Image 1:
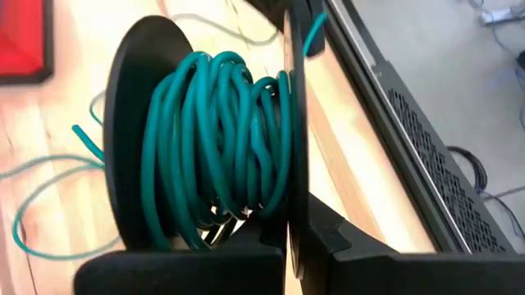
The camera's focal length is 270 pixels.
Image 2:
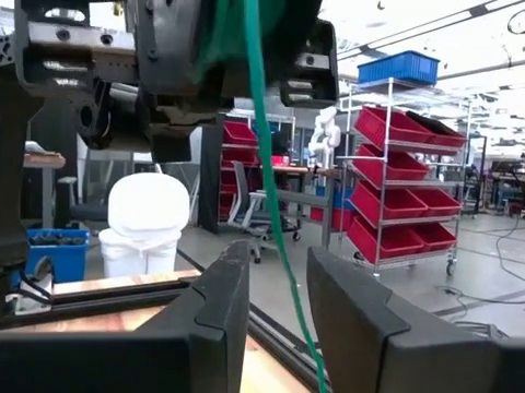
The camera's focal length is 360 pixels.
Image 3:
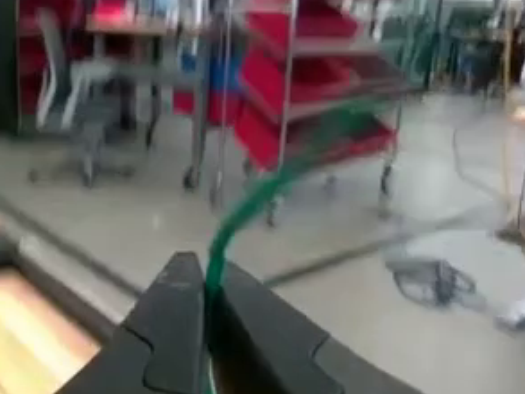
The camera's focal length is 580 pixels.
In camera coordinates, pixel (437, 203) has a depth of 373.5 centimeters.
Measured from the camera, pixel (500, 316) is 239.0 centimeters away.
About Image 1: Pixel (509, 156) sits 144.0 centimeters from the camera.
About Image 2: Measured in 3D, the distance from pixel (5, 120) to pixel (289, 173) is 362.0 centimeters.
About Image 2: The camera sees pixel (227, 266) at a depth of 8.6 centimeters.
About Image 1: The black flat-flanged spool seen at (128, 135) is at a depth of 7.6 centimeters.
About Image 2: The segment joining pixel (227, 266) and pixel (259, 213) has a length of 372.4 centimeters.
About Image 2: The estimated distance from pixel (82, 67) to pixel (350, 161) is 318.0 centimeters.
